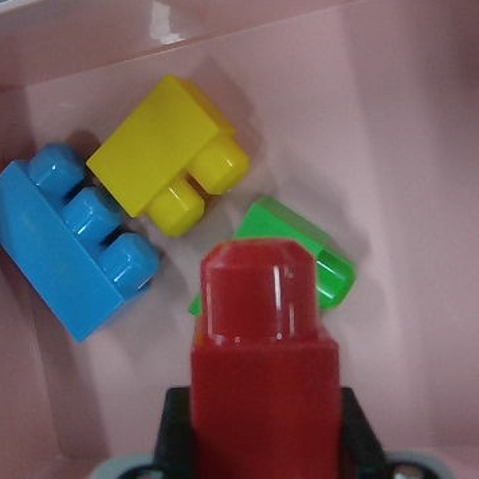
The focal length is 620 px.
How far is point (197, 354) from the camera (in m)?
0.135
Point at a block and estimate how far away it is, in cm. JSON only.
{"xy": [57, 226], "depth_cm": 32.2}
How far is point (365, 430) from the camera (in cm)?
13.3
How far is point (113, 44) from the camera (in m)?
0.304
